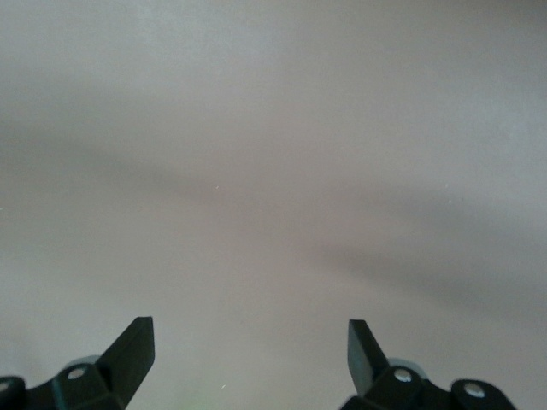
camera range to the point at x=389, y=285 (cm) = 48
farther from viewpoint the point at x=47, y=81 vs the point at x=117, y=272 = point at x=117, y=272
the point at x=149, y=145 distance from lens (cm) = 47
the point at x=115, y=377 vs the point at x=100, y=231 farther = point at x=100, y=231
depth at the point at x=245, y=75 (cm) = 42
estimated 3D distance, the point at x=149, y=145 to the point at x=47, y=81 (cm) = 17
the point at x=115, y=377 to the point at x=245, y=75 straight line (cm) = 38
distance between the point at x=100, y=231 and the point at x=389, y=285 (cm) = 45
